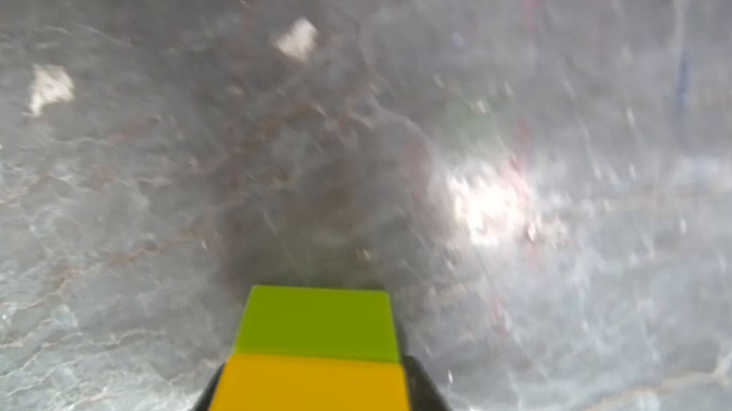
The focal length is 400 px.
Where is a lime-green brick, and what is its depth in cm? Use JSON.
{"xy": [336, 323], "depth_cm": 8.1}
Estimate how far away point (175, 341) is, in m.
0.099
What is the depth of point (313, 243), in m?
0.089
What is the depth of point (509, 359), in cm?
9.6
